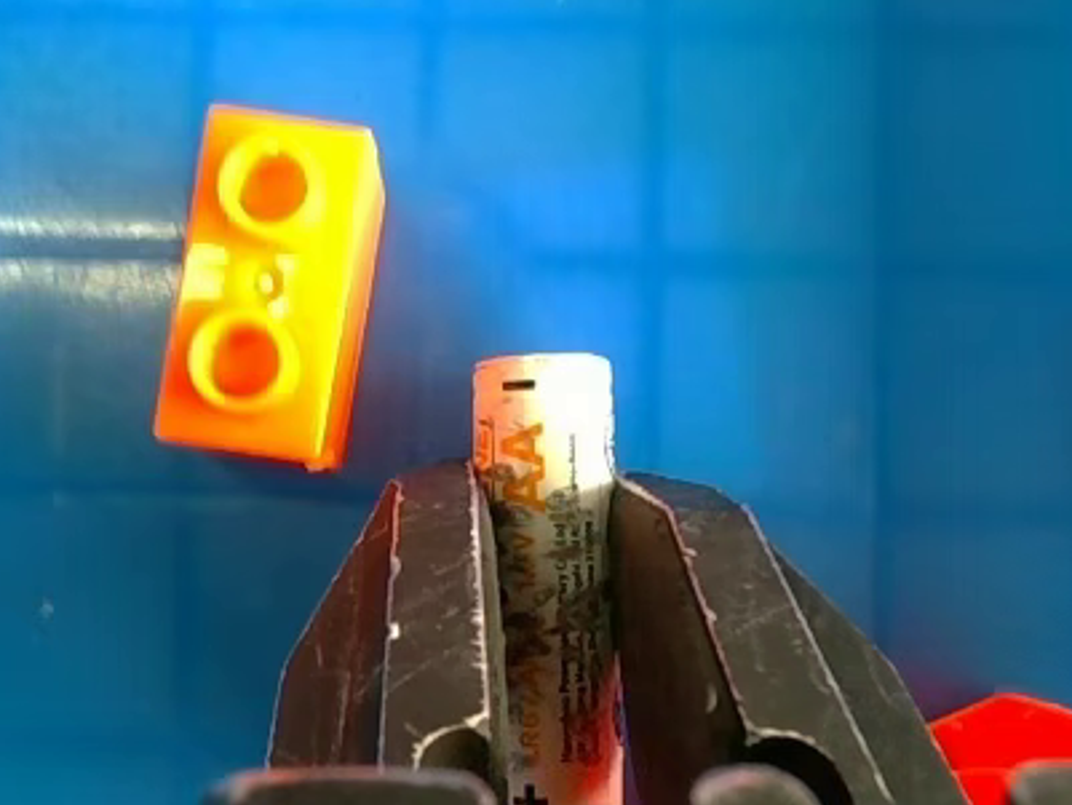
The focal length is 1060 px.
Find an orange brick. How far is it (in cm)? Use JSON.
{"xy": [271, 311], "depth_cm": 9.2}
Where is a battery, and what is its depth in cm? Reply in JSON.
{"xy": [544, 405], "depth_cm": 10.2}
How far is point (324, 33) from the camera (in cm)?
11.0
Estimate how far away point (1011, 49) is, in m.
0.112
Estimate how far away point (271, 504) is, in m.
0.104
